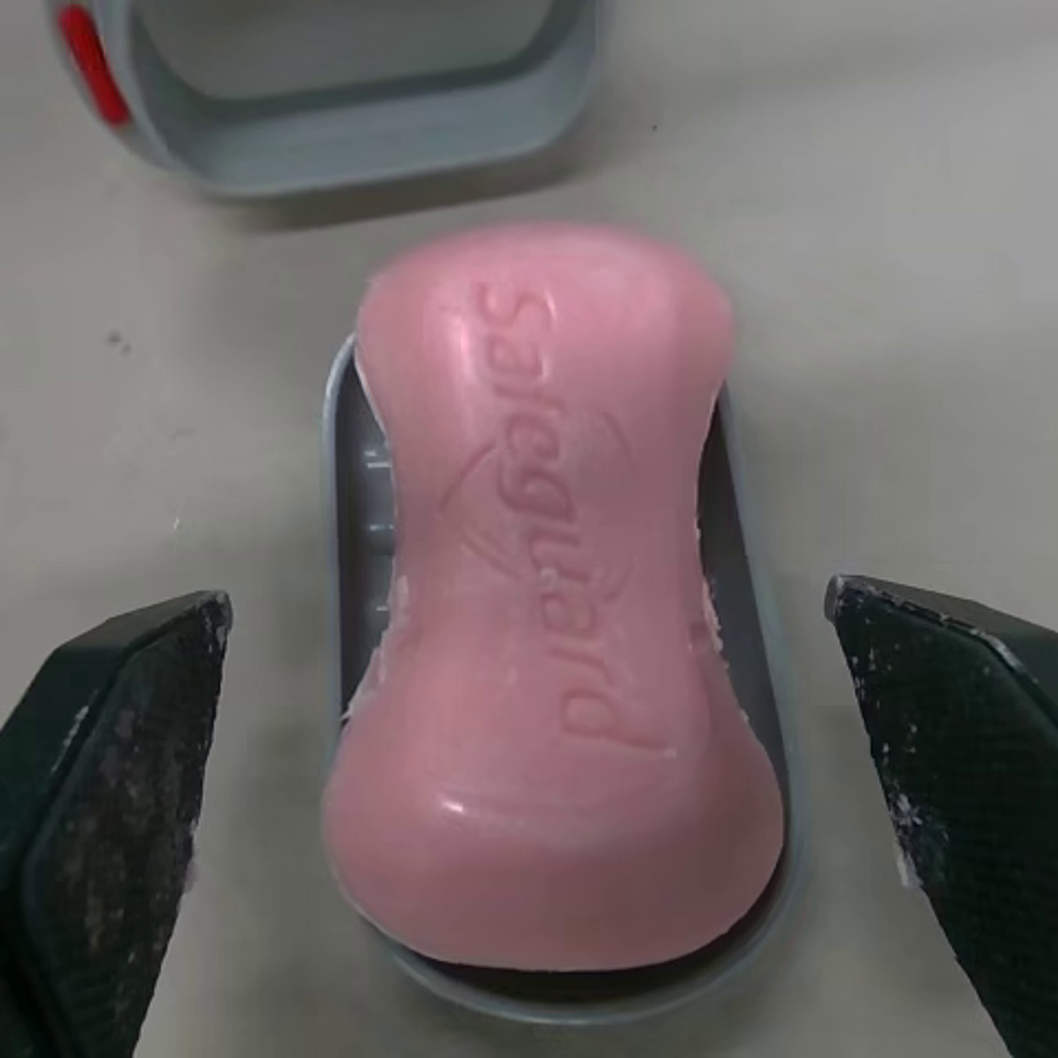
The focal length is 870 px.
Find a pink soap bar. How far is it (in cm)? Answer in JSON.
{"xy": [547, 664], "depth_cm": 9.0}
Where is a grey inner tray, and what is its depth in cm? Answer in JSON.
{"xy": [750, 664], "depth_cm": 11.2}
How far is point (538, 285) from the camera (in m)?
0.107
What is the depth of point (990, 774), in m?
0.071
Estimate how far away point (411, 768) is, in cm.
8.9
